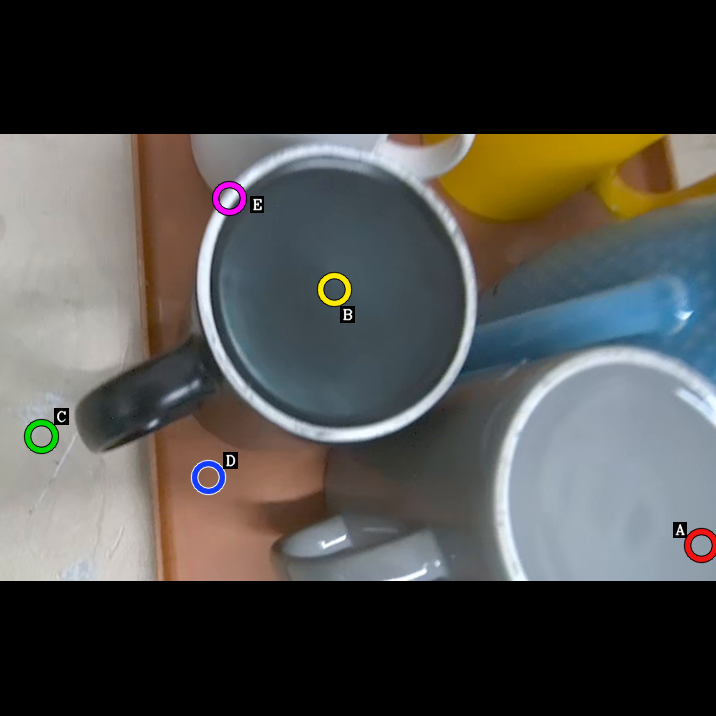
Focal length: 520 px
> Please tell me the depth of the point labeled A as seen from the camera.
Approximately 15.5 centimetres
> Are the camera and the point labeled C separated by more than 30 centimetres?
No
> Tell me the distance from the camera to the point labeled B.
Approximately 15.1 centimetres
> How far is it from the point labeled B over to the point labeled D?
Approximately 11.0 centimetres
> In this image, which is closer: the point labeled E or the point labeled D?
The point labeled E
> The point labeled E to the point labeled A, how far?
Approximately 14.5 centimetres
